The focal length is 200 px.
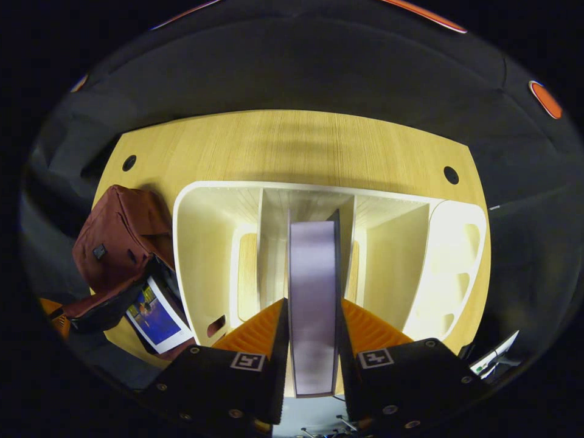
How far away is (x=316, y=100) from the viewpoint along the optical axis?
0.342 metres

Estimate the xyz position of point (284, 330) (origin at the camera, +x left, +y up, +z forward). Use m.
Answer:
(0.006, -0.081, 0.107)

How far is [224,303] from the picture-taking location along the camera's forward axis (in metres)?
0.290

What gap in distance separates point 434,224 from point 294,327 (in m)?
0.178

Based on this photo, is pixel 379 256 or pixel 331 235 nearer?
pixel 331 235

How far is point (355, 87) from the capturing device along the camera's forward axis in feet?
0.868

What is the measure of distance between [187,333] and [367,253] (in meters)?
0.364

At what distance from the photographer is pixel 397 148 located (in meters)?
0.387

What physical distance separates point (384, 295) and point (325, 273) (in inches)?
7.23

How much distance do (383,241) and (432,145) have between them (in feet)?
1.258

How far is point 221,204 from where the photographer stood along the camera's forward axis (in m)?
0.219

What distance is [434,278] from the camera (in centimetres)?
17.1

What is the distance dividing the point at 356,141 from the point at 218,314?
18.43 inches

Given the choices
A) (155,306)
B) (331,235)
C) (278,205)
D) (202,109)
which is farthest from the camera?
(202,109)

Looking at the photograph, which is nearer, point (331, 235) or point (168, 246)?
point (331, 235)

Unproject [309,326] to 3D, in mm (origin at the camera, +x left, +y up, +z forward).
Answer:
(-12, -89, 123)

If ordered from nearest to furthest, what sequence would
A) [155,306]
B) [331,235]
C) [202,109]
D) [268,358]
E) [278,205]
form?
[268,358] → [331,235] → [278,205] → [155,306] → [202,109]

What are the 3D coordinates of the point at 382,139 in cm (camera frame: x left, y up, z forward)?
(-21.0, 21.5, 39.1)

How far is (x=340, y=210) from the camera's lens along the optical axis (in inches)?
7.63

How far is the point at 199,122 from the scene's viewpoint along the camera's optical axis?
1.280 feet

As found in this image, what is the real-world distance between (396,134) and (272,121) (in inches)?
11.97

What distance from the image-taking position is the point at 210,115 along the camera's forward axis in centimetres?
39.4

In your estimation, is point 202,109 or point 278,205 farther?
point 202,109
